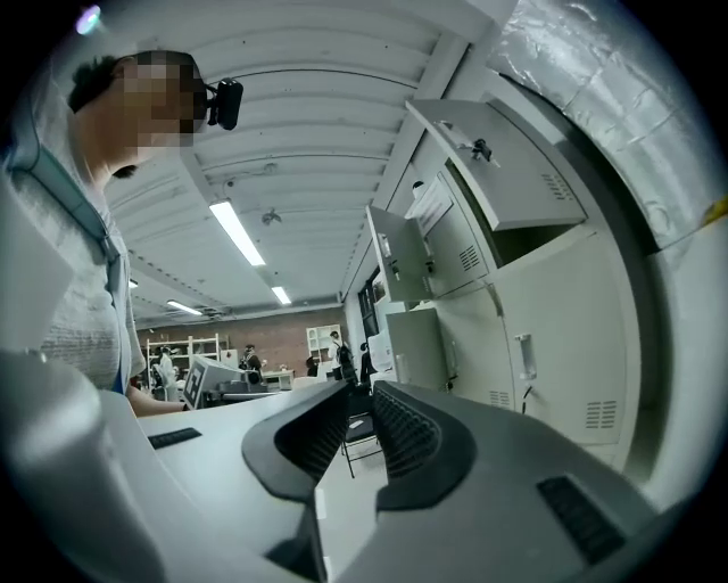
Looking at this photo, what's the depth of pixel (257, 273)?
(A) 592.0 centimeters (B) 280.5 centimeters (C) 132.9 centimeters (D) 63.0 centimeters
B
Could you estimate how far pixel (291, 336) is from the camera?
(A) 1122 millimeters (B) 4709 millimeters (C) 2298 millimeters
B
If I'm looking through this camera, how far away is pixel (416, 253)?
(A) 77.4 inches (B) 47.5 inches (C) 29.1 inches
C
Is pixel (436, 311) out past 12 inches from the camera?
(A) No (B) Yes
B
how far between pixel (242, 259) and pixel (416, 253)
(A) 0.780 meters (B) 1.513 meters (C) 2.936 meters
C
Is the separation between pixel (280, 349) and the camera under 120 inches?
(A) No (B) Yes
A
